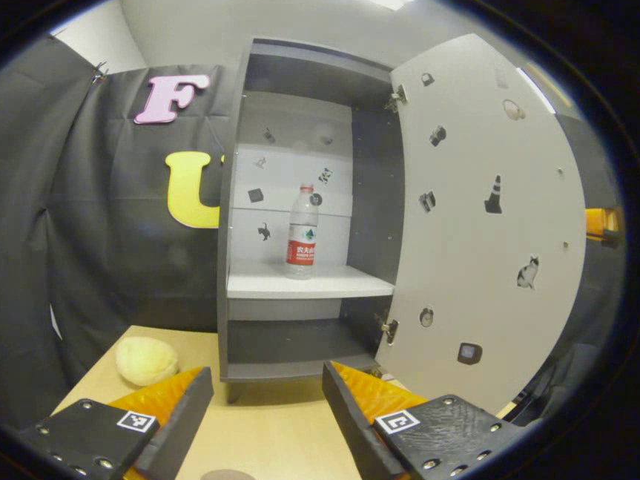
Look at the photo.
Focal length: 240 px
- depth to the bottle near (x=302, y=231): 51 cm
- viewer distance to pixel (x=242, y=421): 37 cm
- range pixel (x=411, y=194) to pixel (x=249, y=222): 44 cm
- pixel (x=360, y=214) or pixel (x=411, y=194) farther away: pixel (x=360, y=214)
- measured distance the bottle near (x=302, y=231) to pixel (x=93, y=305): 86 cm
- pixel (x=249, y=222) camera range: 65 cm
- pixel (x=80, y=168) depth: 51 cm
